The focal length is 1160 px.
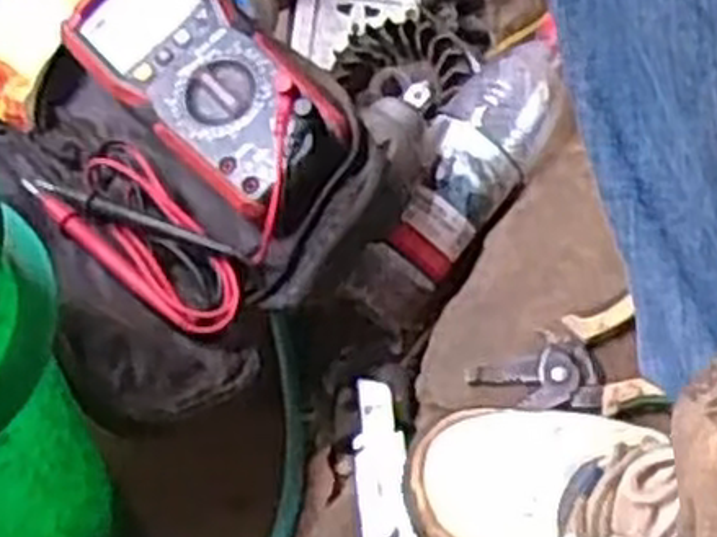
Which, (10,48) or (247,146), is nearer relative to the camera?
(247,146)

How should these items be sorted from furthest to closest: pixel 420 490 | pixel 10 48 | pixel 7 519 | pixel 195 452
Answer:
pixel 10 48, pixel 195 452, pixel 420 490, pixel 7 519

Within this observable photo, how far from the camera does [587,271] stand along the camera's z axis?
68.1 cm

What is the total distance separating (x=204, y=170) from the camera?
633 mm

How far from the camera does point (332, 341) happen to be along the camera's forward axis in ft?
2.439

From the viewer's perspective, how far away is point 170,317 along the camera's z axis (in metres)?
0.640

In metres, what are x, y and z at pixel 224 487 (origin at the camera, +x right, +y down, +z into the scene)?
(-0.080, 0.130, 0.695)

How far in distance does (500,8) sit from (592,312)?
24.9 centimetres

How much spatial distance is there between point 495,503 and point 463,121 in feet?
0.823

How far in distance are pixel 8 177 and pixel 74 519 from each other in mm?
215

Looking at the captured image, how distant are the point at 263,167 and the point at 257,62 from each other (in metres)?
0.065

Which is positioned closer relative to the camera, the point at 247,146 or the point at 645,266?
the point at 645,266

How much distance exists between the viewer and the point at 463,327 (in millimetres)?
679

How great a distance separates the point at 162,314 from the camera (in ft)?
2.129

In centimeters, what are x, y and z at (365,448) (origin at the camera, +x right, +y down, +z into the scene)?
(0.4, 9.9, 63.9)

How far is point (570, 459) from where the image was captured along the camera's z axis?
0.565 meters

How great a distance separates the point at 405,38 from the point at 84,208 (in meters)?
0.244

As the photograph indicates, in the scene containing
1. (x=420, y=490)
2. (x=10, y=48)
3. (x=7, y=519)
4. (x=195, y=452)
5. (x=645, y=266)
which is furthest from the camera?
(x=10, y=48)

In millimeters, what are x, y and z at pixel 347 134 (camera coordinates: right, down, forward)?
(-6, -72, 628)

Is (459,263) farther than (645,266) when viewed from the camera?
Yes

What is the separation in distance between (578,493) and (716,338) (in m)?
0.144

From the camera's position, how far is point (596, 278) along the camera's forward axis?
2.218 ft

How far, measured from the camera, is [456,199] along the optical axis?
2.260 feet
